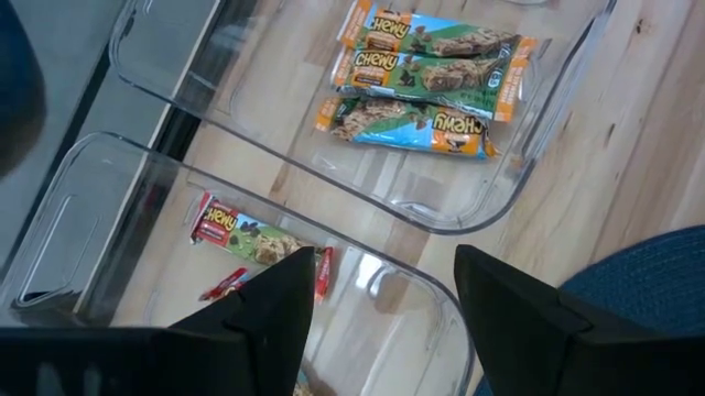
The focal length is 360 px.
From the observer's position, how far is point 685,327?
0.206 m

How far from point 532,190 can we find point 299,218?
6.74 inches

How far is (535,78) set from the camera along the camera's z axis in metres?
0.253

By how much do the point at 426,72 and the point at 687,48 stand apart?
0.553ft

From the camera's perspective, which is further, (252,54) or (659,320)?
(252,54)

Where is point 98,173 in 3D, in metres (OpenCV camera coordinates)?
(-0.221, -0.025, 0.304)

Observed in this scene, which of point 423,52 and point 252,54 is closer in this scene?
point 423,52

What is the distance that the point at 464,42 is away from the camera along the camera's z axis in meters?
0.248

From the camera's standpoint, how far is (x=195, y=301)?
0.295 m

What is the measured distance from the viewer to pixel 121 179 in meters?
0.306

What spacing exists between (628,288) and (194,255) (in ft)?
1.037

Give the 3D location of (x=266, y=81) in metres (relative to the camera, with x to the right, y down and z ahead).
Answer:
(-0.078, -0.105, 0.312)

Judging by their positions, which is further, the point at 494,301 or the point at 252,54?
the point at 252,54

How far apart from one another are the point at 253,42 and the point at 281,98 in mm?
66

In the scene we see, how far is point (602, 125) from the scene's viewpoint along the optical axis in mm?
237

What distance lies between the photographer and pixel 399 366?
24.6 centimetres

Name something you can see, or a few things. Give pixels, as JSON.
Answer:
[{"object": "clear bins", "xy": [529, 165]}]

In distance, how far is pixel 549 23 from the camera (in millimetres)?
257
